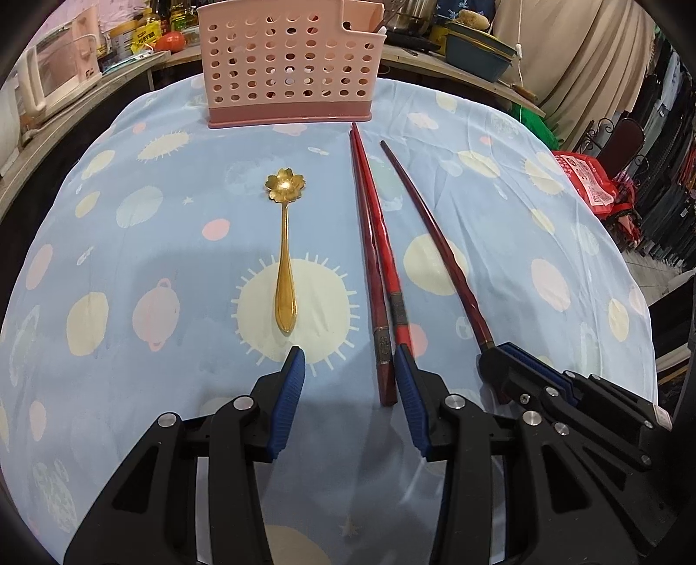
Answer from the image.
Operator: Does the surface at (341,301) lie farther from the camera than the surface at (289,367)? Answer yes or no.
Robot: yes
Operator: If you measured straight from the surface at (311,498) to the surface at (289,367) with a ruler, what would you get? (Unit: centimeters)
Robot: 6.3 centimeters
Operator: For my depth test, please say which of the surface at (497,290) and the surface at (311,498) is the farther object.
Robot: the surface at (497,290)
Operator: How far does the surface at (291,248) sit from the surface at (497,290)? (Unit: centimeters)
Robot: 13.7 centimeters
Operator: In this picture, how far from the camera is the surface at (291,248)? (Unit: centimeters)
Robot: 15.7 centimeters
Operator: Relative to the camera, is the surface at (219,147) nearer than the surface at (160,191)? Answer yes or no.
Robot: no
